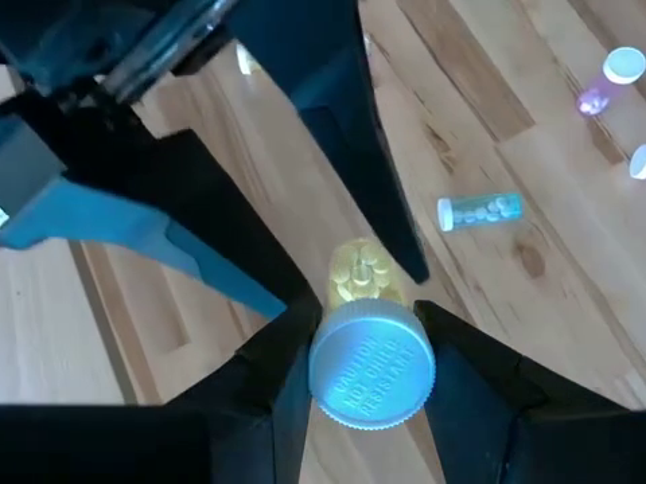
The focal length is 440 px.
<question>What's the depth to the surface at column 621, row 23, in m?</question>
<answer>0.380 metres</answer>
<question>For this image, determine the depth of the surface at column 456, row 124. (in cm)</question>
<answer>38.5 centimetres</answer>
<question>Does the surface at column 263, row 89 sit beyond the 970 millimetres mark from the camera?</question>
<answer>No</answer>
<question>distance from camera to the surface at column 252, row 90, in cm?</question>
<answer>42.2 centimetres</answer>
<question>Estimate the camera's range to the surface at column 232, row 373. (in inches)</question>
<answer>2.7 inches</answer>
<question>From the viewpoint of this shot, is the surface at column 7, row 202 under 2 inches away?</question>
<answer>No</answer>
